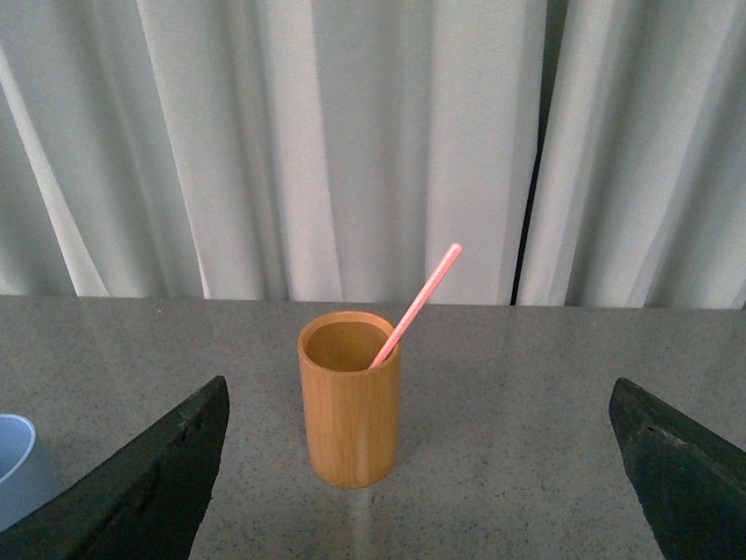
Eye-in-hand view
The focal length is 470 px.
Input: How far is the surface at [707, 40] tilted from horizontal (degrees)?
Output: 87°
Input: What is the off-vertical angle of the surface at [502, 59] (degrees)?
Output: 6°
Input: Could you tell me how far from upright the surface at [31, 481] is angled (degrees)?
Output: 7°
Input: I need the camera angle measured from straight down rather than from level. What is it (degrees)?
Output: 62°
